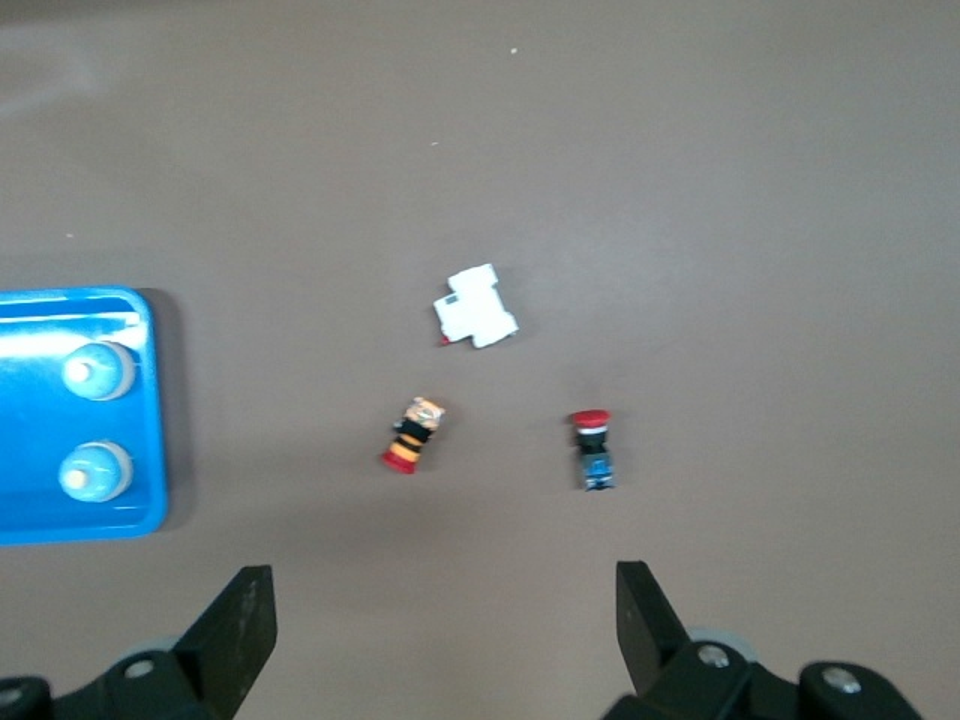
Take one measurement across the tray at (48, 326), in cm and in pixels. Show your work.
True size ≈ 26.2 cm
Edges: (83, 288), (83, 539)
Size in pixels = 539 − 288 = 251 px
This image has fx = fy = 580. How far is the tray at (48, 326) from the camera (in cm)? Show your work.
Distance = focal length × true size ÷ size in pixels = 580 × 26.2 ÷ 251 = 60.5 cm
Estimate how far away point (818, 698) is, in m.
0.092
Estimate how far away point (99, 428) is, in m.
0.627
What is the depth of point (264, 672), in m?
0.640
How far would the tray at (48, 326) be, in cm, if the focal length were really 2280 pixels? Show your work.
Distance = focal length × true size ÷ size in pixels = 2280 × 26.2 ÷ 251 = 238.0 cm
